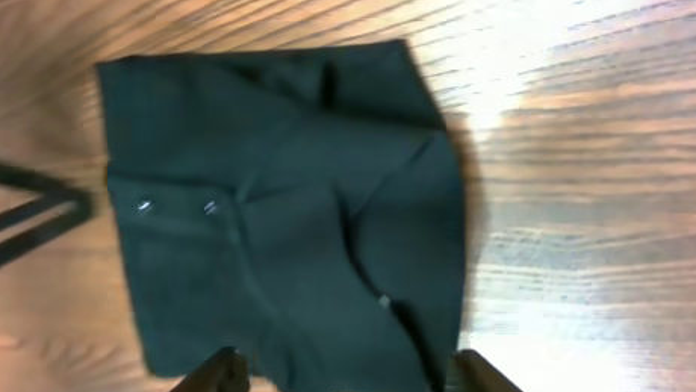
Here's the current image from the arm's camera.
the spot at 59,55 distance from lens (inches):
14.2
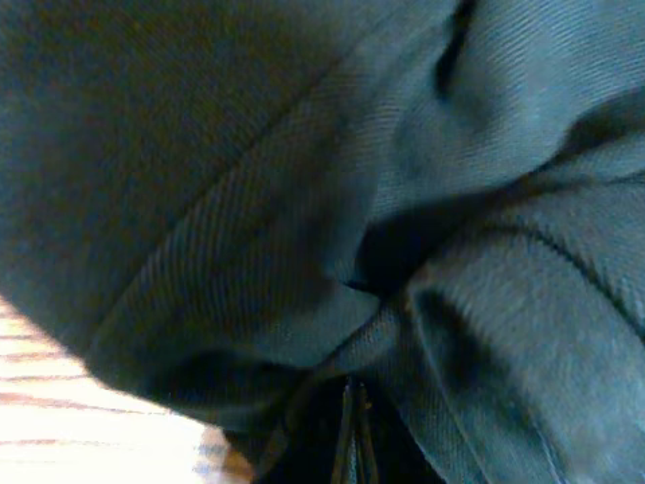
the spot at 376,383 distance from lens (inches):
3.6
